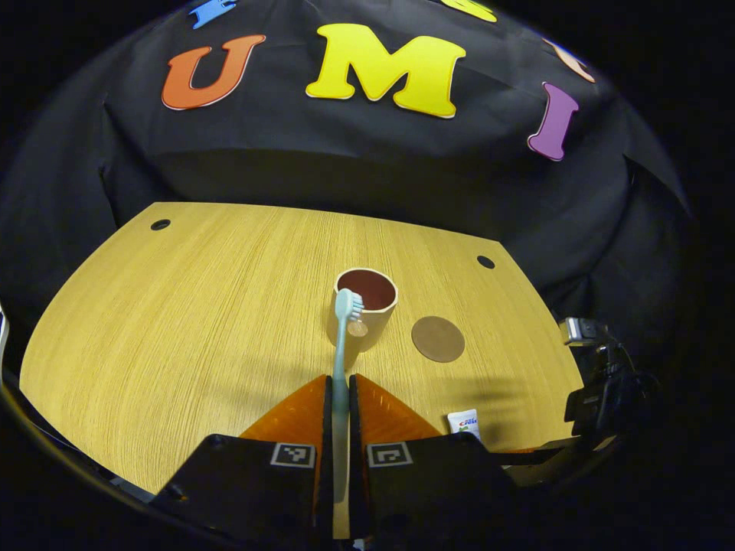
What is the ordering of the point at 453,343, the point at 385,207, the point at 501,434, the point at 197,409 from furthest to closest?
the point at 385,207 → the point at 453,343 → the point at 501,434 → the point at 197,409

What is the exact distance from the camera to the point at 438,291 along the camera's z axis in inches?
18.14

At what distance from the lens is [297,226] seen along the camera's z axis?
1.758 ft

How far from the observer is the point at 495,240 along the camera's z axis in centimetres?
69.4

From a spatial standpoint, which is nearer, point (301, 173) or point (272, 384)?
point (272, 384)

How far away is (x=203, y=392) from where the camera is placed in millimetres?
213

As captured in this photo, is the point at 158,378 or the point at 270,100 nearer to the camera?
the point at 158,378

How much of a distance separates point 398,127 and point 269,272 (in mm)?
447

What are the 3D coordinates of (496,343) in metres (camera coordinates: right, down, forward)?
(0.236, 0.136, 0.382)

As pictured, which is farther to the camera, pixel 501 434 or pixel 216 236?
pixel 216 236

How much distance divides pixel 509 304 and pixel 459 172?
372 millimetres

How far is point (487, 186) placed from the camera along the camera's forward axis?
55.6cm

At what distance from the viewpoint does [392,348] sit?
33.8cm

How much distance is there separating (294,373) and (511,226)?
0.721m

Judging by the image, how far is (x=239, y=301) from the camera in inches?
13.38

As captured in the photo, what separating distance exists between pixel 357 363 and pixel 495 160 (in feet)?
1.993

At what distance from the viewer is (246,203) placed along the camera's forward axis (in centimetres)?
56.1

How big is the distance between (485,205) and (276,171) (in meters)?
0.554

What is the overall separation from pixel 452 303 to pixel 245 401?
38.7 centimetres

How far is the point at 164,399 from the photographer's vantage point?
0.599ft

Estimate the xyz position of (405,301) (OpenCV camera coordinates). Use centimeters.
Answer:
(6.7, 5.0, 42.1)

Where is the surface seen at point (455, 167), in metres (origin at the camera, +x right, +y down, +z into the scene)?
(0.223, -0.297, 0.521)

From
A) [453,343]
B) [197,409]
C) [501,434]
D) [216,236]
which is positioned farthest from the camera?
[216,236]
